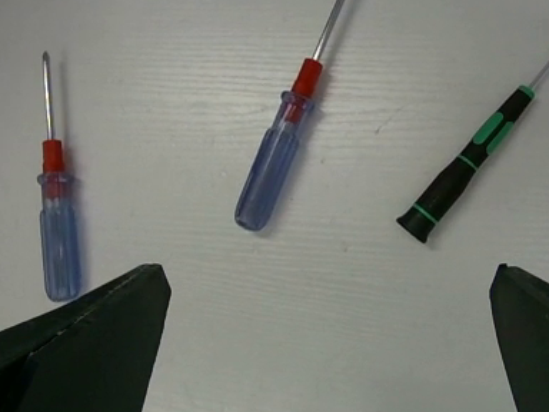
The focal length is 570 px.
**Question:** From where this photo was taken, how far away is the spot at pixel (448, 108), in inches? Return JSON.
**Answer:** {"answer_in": 11.8}

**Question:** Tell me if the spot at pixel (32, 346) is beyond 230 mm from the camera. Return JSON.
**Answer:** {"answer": false}

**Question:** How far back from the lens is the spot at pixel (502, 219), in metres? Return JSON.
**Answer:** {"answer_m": 0.285}

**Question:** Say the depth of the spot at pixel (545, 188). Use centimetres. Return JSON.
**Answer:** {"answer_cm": 27.9}

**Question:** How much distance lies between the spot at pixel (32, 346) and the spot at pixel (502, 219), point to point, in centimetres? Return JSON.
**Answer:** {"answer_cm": 24.9}

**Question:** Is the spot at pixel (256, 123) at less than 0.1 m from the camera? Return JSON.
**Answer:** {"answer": false}

